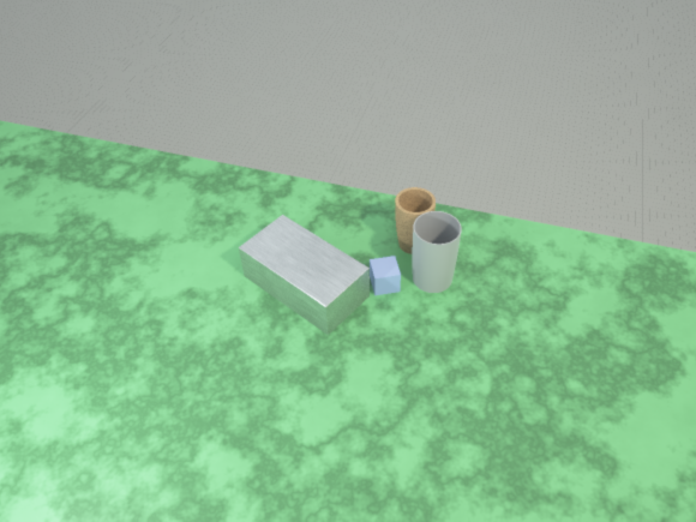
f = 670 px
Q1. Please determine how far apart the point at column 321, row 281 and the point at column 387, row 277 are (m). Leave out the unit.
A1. 0.098

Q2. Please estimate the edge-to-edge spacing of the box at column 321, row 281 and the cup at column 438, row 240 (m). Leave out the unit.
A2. 0.067

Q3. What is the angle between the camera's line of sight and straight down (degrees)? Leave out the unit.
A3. 42

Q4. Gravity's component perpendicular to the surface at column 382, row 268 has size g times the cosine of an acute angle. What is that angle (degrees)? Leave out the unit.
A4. 0

